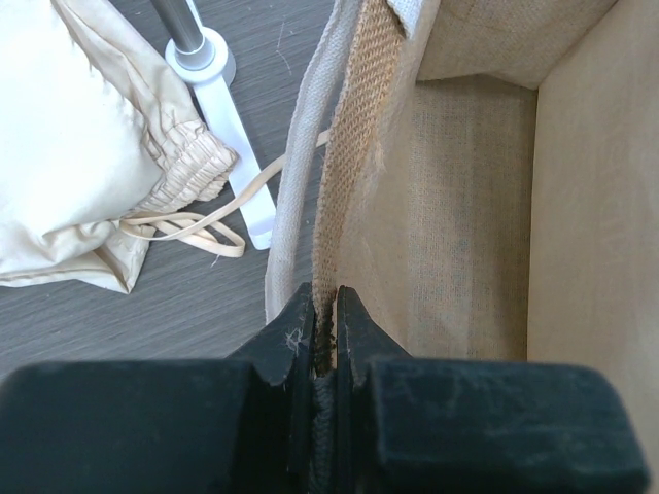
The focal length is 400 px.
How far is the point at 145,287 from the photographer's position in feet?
1.16

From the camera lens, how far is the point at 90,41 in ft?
0.82

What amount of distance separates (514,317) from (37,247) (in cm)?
36.5

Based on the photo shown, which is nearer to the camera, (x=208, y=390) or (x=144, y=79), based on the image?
(x=208, y=390)

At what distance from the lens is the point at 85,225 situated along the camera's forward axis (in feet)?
0.94

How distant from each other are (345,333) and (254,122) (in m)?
0.32

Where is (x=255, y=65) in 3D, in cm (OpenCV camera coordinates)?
(-6.9, -17.3, 37.9)

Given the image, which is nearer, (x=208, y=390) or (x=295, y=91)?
(x=208, y=390)

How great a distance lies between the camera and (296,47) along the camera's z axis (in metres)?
0.38

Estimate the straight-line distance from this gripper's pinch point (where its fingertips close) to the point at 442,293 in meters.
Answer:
0.21

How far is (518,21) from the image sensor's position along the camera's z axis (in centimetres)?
26.4

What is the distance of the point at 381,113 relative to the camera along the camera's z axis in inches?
5.43

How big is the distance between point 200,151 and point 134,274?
12.3cm

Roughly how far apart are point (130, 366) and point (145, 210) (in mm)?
318

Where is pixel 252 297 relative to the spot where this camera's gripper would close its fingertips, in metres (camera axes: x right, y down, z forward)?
(-0.064, 0.026, 0.199)

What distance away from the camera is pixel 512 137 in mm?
352

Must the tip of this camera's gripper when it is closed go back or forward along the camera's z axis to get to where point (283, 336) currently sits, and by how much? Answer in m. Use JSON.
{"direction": "back", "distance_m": 0.056}

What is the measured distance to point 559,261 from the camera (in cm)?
29.7

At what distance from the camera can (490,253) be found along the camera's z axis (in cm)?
34.5

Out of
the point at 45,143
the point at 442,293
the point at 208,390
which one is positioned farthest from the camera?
the point at 442,293

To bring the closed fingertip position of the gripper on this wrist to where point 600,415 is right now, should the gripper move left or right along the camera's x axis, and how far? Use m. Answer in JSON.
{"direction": "right", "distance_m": 0.024}

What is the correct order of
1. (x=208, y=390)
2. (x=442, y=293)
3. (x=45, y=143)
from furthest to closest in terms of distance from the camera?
1. (x=442, y=293)
2. (x=45, y=143)
3. (x=208, y=390)

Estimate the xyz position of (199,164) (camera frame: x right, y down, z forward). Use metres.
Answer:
(-0.102, -0.066, 0.314)

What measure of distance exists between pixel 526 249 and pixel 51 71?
0.37m

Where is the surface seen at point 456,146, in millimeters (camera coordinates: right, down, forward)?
(111, -89, 352)

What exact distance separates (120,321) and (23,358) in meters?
0.09

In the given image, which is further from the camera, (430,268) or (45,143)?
(430,268)
